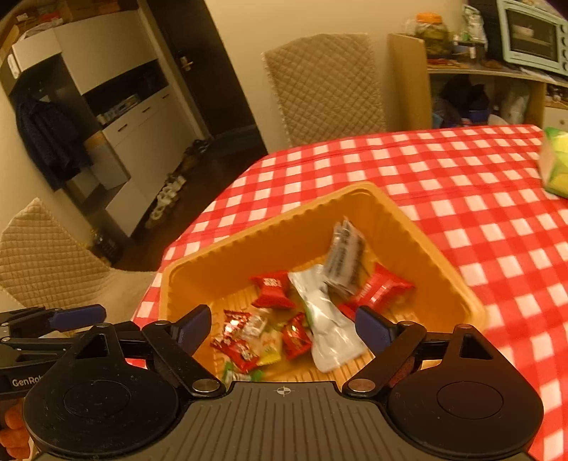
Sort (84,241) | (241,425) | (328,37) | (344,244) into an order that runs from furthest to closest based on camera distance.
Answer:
(84,241) > (328,37) > (344,244) > (241,425)

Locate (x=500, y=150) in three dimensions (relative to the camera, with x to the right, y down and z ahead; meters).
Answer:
(0.415, -0.182, 0.356)

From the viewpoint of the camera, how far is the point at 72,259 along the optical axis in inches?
35.74

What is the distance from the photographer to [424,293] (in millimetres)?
220

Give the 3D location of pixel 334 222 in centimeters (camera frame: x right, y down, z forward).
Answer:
(6.1, -2.8, 30.9)

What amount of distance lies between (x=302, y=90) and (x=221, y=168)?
156.9cm

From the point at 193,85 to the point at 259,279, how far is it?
3082 mm

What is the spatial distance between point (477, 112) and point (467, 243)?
0.993 meters

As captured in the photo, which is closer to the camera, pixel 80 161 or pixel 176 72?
pixel 80 161

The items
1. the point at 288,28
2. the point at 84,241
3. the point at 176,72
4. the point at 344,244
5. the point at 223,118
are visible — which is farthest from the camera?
the point at 223,118

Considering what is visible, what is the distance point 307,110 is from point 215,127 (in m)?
2.314

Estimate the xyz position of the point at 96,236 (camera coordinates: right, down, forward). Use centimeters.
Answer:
(-151.1, -7.4, 177.0)

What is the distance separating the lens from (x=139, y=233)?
6.695 feet

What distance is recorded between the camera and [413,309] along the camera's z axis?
239 millimetres

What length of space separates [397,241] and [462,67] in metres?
0.860

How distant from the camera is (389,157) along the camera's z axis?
430 mm

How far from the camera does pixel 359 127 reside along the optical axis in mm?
1001

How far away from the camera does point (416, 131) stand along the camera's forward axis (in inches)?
18.43

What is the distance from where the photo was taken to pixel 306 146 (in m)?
0.530

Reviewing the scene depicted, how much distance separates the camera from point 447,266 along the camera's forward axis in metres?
0.192

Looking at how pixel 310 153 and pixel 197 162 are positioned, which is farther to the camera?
pixel 197 162

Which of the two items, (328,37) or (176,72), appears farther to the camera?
(176,72)

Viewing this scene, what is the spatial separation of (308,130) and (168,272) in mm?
934
